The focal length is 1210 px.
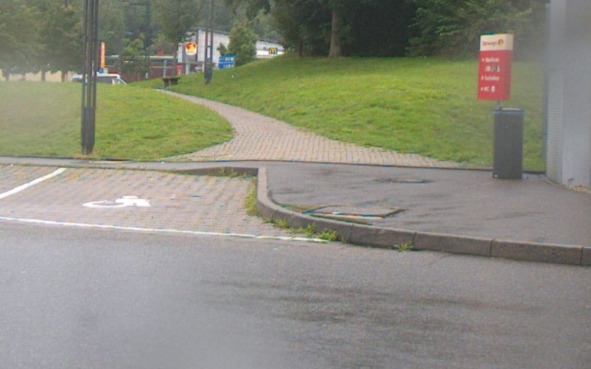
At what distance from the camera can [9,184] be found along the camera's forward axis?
18155mm

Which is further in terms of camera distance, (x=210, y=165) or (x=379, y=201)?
(x=210, y=165)

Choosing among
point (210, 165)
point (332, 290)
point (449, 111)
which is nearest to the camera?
point (332, 290)

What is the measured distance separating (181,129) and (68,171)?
5.62m

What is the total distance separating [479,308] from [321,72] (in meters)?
34.1

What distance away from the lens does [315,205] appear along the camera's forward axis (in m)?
14.2

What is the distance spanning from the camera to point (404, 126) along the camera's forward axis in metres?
27.2

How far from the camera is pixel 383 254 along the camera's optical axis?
10921 mm

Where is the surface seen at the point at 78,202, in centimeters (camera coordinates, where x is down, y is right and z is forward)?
(24, -284, 1573)

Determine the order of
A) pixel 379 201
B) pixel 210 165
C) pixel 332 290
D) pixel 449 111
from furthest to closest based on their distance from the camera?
pixel 449 111 > pixel 210 165 > pixel 379 201 > pixel 332 290

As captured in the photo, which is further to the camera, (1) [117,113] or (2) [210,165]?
(1) [117,113]

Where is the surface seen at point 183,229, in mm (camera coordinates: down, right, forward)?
(458, -1203, 13029)

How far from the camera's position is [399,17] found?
47924mm

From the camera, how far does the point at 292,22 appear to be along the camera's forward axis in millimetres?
54107

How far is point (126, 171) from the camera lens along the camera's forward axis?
19770 mm

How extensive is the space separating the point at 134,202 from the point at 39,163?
5.65 metres

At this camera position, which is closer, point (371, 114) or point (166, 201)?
point (166, 201)

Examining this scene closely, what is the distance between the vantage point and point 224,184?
17.8 meters

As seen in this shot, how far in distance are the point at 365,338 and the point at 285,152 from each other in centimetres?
1478

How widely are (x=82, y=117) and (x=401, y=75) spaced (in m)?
11.7

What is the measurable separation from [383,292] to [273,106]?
25133mm

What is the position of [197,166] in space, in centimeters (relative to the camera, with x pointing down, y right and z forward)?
(-28, -160, 1959)

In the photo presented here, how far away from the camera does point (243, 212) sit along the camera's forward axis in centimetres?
1435
